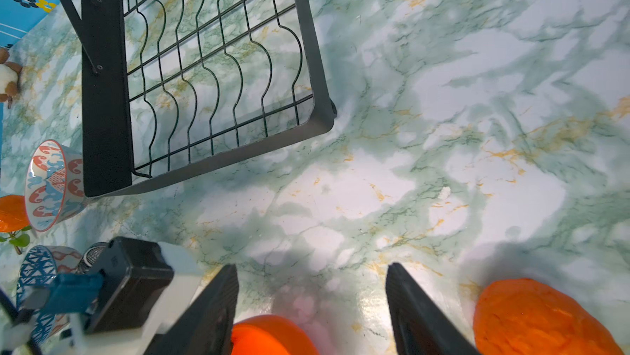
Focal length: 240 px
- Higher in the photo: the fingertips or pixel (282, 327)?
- the fingertips
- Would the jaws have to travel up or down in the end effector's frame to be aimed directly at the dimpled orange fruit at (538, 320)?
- down
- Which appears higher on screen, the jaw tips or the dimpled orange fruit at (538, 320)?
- the jaw tips
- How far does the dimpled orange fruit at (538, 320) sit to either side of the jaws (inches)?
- 4.8 in to the right
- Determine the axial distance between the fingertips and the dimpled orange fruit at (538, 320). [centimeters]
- 1.0 cm
